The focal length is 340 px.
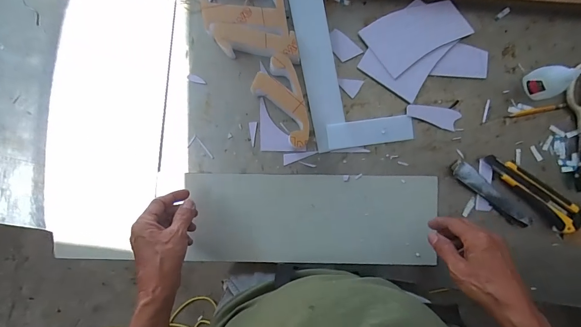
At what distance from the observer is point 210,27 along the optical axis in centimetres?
49.7

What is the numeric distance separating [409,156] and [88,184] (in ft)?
1.84

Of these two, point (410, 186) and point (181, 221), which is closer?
point (181, 221)

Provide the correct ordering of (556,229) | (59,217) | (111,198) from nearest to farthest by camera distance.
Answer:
(556,229)
(59,217)
(111,198)

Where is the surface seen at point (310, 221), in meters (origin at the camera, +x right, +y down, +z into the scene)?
(0.032, 0.091, 0.528)

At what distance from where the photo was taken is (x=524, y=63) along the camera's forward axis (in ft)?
1.69

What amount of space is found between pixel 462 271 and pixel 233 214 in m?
0.33

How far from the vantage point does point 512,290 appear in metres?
0.37

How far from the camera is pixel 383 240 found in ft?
1.71

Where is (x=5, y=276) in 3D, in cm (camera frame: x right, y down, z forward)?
(-112.3, 44.4, 132.1)

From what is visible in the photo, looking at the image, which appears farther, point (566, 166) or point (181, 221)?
point (566, 166)

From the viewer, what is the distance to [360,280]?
390mm

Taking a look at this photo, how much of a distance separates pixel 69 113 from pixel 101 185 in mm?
141

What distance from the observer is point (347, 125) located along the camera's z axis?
0.52m

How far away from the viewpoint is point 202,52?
53.7 cm

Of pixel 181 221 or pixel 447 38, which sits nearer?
pixel 181 221

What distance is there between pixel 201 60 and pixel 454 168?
0.43 m

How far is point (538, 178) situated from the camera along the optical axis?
0.51m

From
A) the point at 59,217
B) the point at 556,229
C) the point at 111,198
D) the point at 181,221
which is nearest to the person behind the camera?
the point at 181,221

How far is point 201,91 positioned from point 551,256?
1.981 feet

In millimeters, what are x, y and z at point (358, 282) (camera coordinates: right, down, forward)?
(76, 134, 377)

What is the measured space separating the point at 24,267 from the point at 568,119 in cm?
178.3

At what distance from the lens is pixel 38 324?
1321 mm
